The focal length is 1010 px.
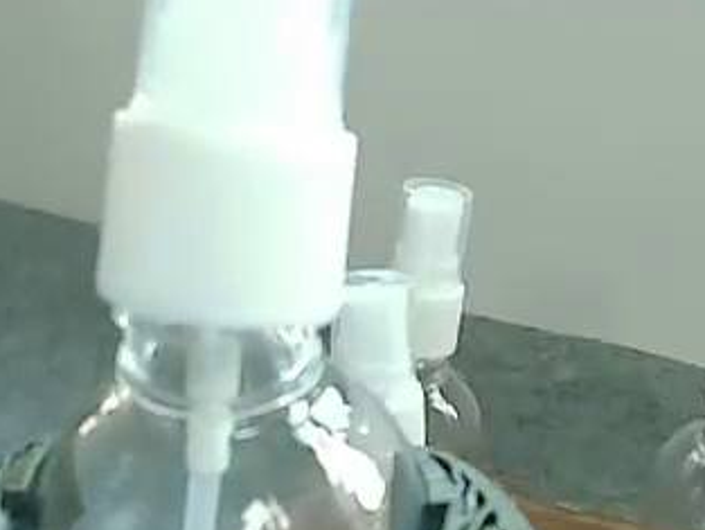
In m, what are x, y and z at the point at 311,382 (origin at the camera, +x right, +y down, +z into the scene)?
(-0.004, 0.012, 0.102)

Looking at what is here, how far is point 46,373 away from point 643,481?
9.62 inches

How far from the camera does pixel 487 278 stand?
0.477 m

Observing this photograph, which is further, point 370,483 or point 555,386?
point 555,386

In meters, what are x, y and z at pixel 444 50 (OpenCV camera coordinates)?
(0.039, -0.091, 0.437)

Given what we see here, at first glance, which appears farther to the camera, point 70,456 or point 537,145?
point 537,145

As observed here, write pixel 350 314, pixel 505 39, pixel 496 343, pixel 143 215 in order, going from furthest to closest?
pixel 496 343
pixel 505 39
pixel 350 314
pixel 143 215

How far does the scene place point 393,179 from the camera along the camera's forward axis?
0.473 meters

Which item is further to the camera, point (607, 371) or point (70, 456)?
point (607, 371)

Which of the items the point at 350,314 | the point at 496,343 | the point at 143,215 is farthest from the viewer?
the point at 496,343

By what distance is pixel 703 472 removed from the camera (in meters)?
0.258

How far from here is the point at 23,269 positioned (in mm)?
503

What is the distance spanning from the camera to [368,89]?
458 millimetres

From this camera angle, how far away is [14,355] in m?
0.437

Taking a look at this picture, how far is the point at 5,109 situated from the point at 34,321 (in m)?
0.145

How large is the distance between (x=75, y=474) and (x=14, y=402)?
324 millimetres

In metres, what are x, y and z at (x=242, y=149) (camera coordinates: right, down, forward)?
(-0.010, -0.010, 0.088)

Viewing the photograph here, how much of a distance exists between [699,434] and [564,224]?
19.8cm

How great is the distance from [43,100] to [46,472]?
1.493ft

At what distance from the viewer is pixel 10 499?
0.107 m

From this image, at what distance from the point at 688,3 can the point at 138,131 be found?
1.141ft

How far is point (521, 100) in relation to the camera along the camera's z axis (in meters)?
0.435

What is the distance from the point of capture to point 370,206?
0.484 metres
